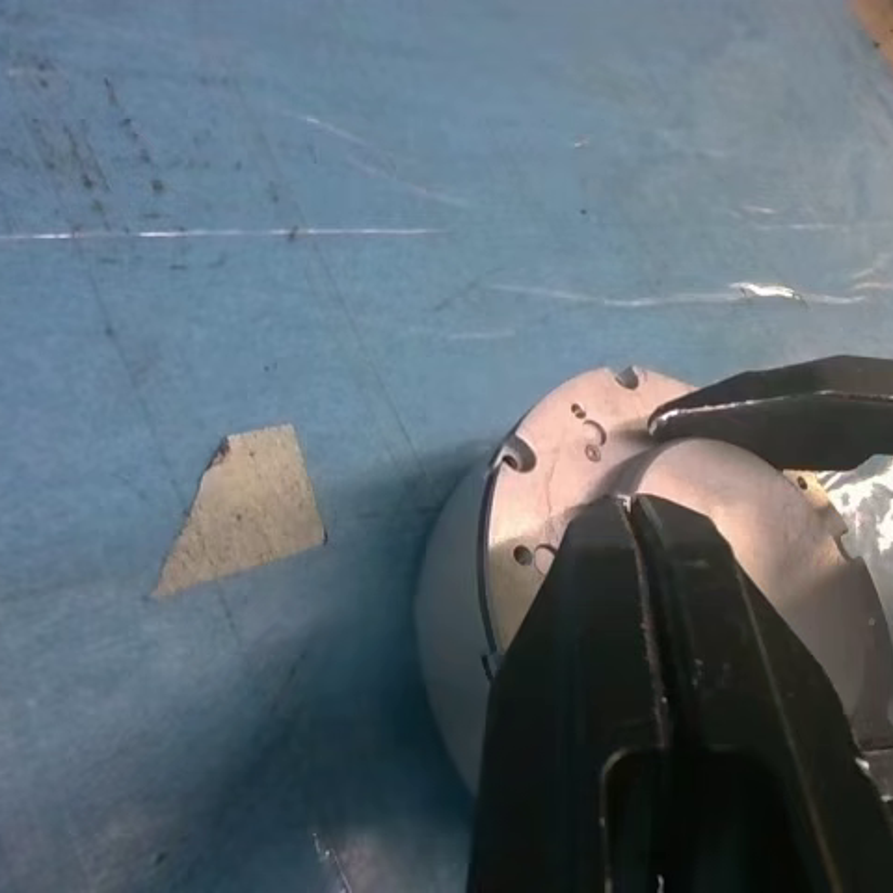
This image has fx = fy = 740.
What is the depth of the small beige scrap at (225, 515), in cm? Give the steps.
Actual size ≈ 1.9 cm
Edges: (210, 466), (243, 568)
Size in pixels = √((243 − 210)² + (568 − 466)²) = 107 px
Depth = focal length × actual size ÷ size in pixels = 740 × 1.9 ÷ 107 = 13.1 cm
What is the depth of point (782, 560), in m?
0.130
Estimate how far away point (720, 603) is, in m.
0.072
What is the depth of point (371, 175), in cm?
17.9
